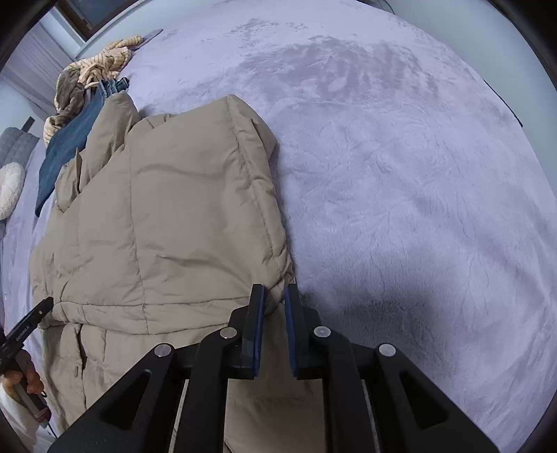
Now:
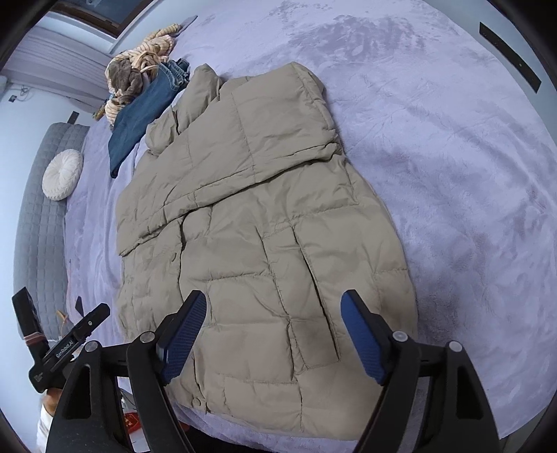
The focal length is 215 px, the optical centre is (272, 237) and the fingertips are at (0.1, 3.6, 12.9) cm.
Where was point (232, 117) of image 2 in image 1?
[122, 197]
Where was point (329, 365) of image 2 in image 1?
out of view
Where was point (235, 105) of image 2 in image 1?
[130, 173]
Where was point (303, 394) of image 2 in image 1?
out of view
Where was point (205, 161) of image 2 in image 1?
[90, 266]
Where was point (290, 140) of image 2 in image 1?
[202, 276]
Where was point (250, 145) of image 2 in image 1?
[139, 262]
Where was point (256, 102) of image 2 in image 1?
[156, 176]
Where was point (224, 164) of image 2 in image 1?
[108, 284]
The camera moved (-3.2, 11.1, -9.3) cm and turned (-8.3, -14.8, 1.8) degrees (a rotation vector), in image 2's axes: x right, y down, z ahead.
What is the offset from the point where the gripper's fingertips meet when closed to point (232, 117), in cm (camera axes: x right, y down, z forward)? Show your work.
Same point in image 1: (122, 197)
Lens distortion: too large to triangulate
Depth by eye ≈ 26.3 cm
Right of the camera ≈ -5.6 cm
Down from the camera ≈ -16.9 cm
From the fingertips = (right, down, depth) − fingertips = (-5.6, -16.9, 26.3) − (0.1, 3.6, 12.9) = (-5.7, -20.5, 13.4) cm
Between the fingers? no
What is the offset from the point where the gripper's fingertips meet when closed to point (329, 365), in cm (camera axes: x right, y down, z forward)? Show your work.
Same point in image 1: out of view, so can't triangulate
Depth by eye ≈ 17.3 cm
Right of the camera ≈ 5.4 cm
Down from the camera ≈ 12.1 cm
From the fingertips = (right, down, depth) − fingertips = (5.4, 12.1, 17.3) − (0.1, 3.6, 12.9) = (5.3, 8.5, 4.4) cm
Between the fingers? no
